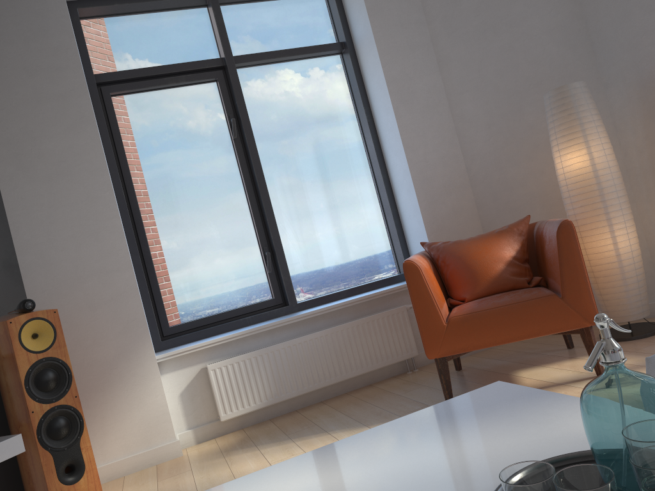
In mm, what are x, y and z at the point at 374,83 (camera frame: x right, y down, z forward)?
(347, -1198, 4189)

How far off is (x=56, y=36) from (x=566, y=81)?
10.7 ft

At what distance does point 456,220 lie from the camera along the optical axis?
13.4ft

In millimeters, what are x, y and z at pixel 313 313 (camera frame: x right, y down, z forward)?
(-95, 450, 3749)

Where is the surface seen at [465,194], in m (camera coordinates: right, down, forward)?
(1.01, -0.37, 4.12)

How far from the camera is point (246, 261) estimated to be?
4.06 meters

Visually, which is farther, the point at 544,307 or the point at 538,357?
the point at 538,357

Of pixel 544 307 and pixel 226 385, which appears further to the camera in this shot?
pixel 226 385

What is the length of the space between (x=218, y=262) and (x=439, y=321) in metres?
1.74

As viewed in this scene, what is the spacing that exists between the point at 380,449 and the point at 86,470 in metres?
2.04

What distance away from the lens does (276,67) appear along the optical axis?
4281 mm

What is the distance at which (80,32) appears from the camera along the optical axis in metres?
3.76

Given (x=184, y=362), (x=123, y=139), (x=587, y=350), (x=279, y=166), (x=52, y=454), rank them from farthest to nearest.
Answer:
(x=279, y=166) > (x=123, y=139) > (x=184, y=362) > (x=587, y=350) > (x=52, y=454)

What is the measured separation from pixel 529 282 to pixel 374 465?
2.24 metres

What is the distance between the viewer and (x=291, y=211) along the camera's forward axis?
165 inches

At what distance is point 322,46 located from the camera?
4340 millimetres

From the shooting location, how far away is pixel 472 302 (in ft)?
10.1

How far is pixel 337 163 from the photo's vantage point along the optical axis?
4350 mm

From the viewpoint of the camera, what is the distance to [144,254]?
12.5 ft

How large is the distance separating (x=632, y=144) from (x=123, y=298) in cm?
329

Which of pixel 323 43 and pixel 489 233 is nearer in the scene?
pixel 489 233

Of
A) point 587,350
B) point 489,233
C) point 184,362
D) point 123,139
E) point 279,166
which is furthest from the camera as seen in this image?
point 279,166

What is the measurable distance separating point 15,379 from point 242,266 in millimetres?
1709
